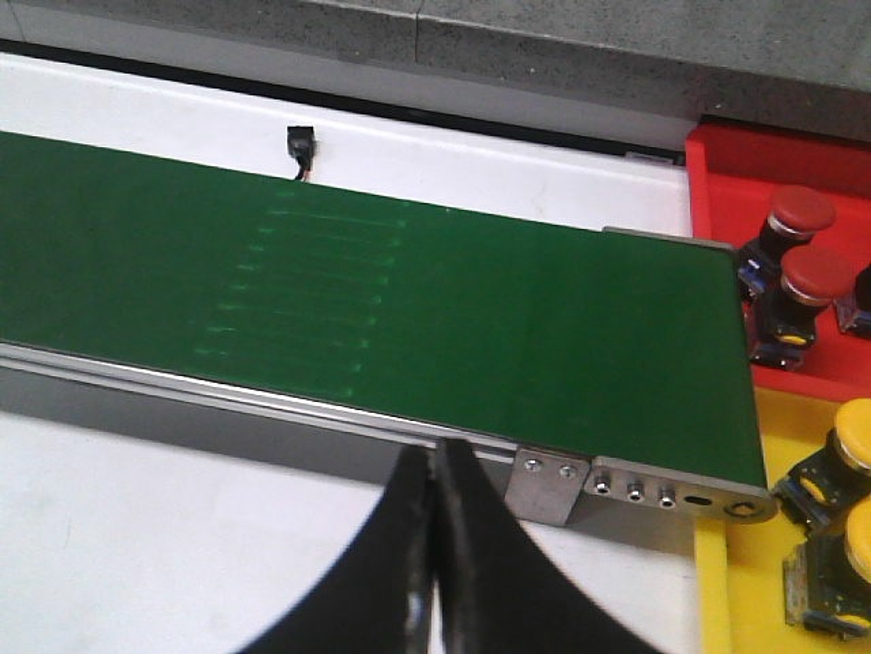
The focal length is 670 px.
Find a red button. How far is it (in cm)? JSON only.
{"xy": [799, 207], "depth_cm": 40.2}
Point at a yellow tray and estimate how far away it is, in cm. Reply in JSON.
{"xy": [739, 559], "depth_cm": 33.9}
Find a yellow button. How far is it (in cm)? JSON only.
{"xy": [853, 414], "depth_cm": 31.1}
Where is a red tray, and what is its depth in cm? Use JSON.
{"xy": [736, 164], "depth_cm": 53.0}
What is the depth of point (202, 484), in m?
0.35
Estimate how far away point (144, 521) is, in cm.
34.1
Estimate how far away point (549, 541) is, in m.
0.34
